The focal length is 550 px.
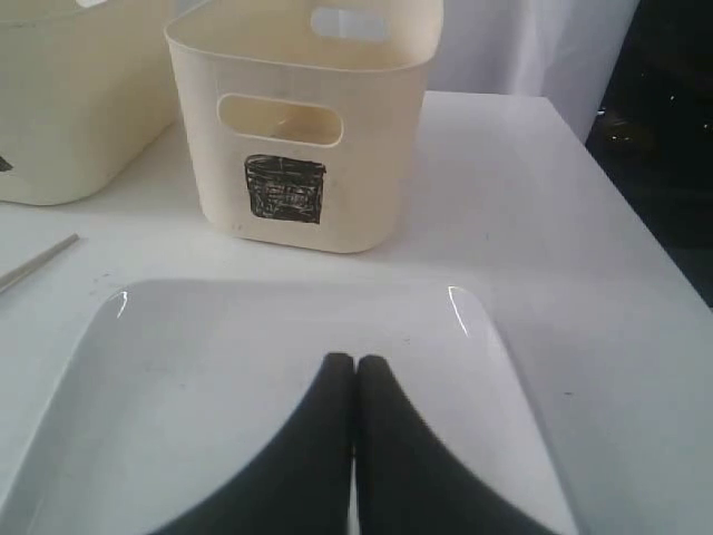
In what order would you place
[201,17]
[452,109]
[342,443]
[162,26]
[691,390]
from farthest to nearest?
[452,109], [162,26], [201,17], [691,390], [342,443]

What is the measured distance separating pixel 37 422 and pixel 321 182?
217 millimetres

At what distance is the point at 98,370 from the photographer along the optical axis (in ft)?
1.05

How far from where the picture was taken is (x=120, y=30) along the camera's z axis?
46.2cm

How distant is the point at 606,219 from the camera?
19.14 inches

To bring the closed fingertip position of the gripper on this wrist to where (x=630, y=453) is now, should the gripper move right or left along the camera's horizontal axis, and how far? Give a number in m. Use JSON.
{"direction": "right", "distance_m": 0.149}

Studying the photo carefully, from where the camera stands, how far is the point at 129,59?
1.608 feet

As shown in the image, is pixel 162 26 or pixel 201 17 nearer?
pixel 201 17

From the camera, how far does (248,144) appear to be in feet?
1.21

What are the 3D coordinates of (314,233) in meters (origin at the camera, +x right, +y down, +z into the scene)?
(-0.031, -0.010, 0.418)

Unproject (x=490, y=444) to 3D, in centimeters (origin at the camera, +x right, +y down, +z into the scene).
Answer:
(7.2, 10.5, 29.4)

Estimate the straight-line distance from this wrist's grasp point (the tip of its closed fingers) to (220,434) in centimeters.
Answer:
20.2

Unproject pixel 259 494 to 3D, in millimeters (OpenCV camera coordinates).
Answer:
(-11, 30, 66)

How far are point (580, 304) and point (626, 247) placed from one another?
9.2cm

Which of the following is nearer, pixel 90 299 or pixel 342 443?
pixel 342 443

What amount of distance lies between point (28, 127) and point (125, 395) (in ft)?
0.76

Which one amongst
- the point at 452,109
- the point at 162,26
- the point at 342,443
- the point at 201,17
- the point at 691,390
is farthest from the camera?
the point at 452,109

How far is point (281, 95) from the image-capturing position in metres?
0.33

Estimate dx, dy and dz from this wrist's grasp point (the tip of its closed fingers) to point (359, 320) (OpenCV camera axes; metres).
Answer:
(0.003, 0.017, 0.244)

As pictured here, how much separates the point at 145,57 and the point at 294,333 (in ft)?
1.07

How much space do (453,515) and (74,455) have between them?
0.28m

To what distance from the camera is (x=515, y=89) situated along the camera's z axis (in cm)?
78.0

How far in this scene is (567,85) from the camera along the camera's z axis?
769 millimetres

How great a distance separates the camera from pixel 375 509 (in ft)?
0.22

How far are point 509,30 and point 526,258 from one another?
41.9cm

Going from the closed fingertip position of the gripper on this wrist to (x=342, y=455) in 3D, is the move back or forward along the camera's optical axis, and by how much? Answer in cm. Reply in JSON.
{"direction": "back", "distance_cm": 4.1}

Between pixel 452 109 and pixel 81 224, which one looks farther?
pixel 452 109
